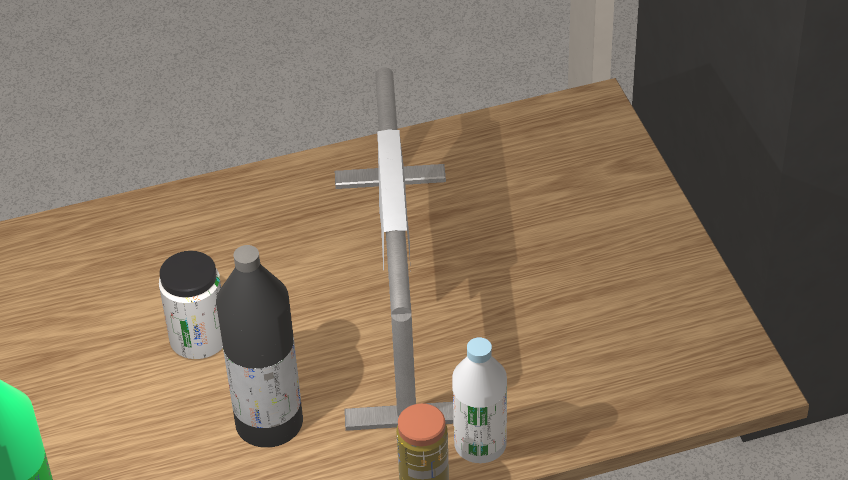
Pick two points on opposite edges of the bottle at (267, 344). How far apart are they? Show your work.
Real size ≈ 8.6 cm
Opposite edges: (223, 350), (293, 341)
Apparent size = √((293 − 223)² + (350 − 341)²) = 71 px
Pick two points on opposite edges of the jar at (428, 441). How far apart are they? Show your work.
Real size ≈ 6.0 cm
Opposite edges: (397, 442), (447, 441)
Apparent size = √((447 − 397)² + (442 − 441)²) = 50 px
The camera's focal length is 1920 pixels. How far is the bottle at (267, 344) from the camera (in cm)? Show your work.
Depth = focal length × real size / apparent size = 1920 × 8.6 / 71 = 232.6 cm
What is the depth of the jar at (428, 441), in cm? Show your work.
Depth = focal length × real size / apparent size = 1920 × 6.0 / 50 = 230.4 cm
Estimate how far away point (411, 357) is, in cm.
238.4
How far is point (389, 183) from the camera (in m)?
2.48
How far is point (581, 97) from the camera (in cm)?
290.7
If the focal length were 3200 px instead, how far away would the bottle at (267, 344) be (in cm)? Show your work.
Depth = focal length × real size / apparent size = 3200 × 8.6 / 71 = 387.6 cm
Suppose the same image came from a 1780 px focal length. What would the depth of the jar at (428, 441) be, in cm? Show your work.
Depth = focal length × real size / apparent size = 1780 × 6.0 / 50 = 213.6 cm
